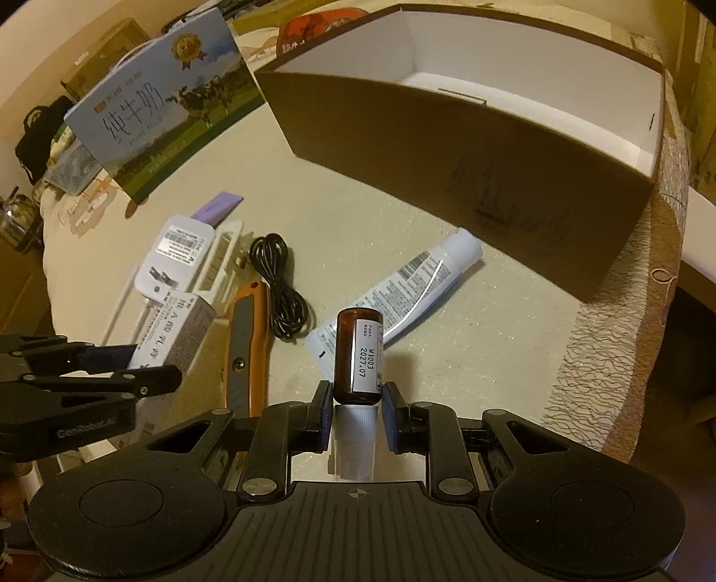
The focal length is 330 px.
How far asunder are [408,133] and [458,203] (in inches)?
2.44

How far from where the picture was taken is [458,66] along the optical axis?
0.341 m

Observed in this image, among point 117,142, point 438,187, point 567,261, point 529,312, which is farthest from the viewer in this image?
point 117,142

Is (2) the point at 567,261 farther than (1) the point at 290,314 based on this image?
No

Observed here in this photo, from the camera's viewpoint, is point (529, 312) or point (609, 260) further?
point (529, 312)

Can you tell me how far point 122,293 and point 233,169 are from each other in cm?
21.1

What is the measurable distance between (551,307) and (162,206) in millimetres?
477

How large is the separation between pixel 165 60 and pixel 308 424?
20.05 inches

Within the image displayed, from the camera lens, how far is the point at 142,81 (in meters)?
0.310

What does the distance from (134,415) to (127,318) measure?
0.241 m

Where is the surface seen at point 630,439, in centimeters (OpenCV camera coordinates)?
(18.0, 8.6, 15.2)

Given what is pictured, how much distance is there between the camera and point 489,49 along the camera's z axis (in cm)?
28.7

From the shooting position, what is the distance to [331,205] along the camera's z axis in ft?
0.991

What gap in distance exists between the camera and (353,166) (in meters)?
0.291

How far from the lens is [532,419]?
17.7 centimetres

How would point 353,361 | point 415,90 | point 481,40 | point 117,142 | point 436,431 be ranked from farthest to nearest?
1. point 117,142
2. point 481,40
3. point 415,90
4. point 353,361
5. point 436,431

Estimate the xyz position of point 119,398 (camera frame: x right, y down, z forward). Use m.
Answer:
(-0.112, 0.042, 0.125)

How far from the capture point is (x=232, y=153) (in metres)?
0.407

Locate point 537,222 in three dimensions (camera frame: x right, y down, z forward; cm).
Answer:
(11.2, -5.4, 18.1)

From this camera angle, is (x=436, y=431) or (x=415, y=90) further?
(x=415, y=90)

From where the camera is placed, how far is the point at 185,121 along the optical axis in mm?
398

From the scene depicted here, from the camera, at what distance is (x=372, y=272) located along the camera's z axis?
25.6 cm

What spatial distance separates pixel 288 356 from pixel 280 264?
0.249ft
